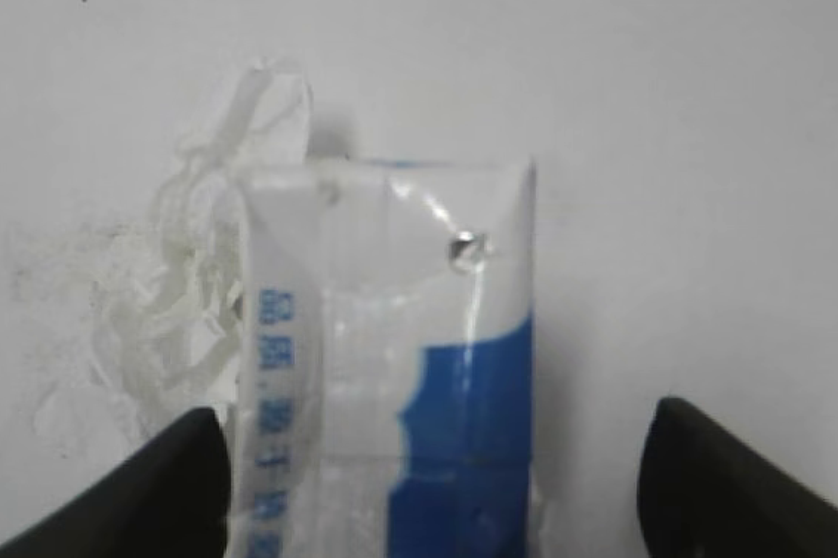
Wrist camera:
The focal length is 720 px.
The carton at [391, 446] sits 47 mm from the gripper's fingertips.
